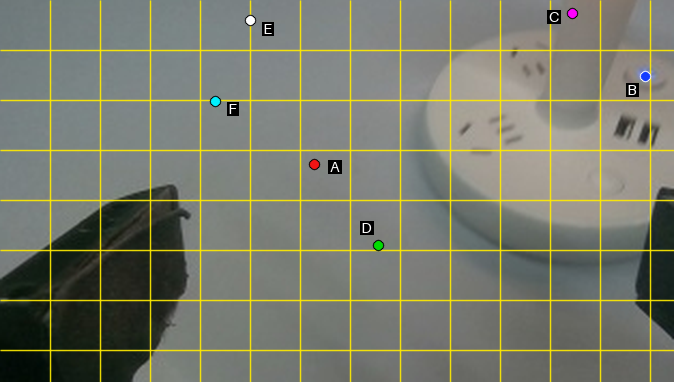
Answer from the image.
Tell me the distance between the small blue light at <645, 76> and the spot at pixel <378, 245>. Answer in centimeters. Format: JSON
{"answer_cm": 13.4}
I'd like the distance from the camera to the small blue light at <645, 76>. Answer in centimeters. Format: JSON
{"answer_cm": 18.8}
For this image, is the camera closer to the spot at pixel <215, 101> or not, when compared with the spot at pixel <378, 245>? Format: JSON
{"answer": false}
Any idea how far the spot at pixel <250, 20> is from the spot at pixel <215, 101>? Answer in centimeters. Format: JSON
{"answer_cm": 7.9}
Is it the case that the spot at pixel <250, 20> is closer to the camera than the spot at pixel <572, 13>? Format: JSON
{"answer": false}
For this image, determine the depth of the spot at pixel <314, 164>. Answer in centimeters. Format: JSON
{"answer_cm": 22.6}
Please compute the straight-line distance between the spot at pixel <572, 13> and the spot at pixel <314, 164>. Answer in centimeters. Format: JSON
{"answer_cm": 12.6}
